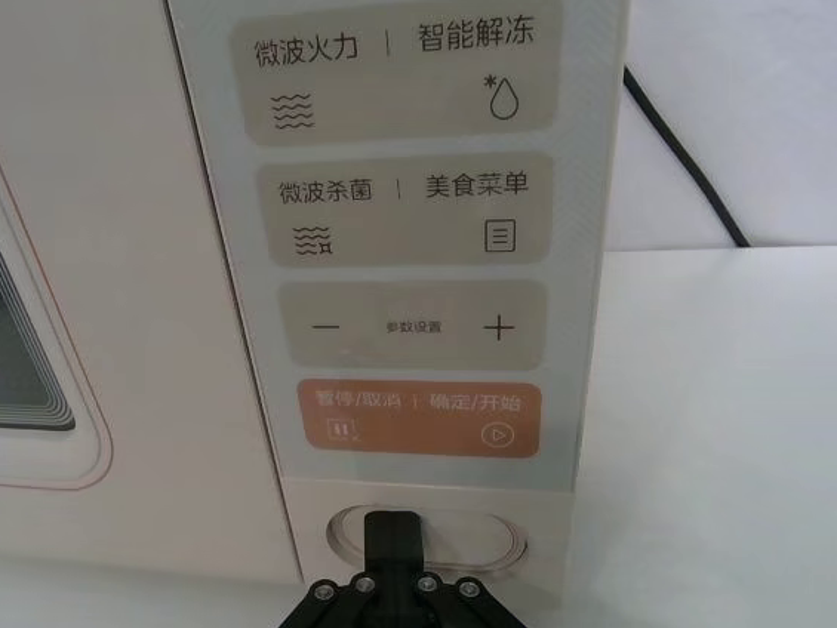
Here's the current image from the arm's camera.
**Question:** Find the real distance, not the image one, between the button @ (473, 542) and the orange key @ (419, 416). Measure in centimetres.
**Answer:** 4.8 cm.

**Question:** How long is the orange key at its longest point (centimetres)?
**Answer:** 5.9 cm.

**Question:** Estimate the distance between the camera and the orange key. Measure in centimetres.
**Answer:** 14.4 cm.

**Question:** distance from camera to the button (centimetres)?
**Answer:** 16.5 cm.

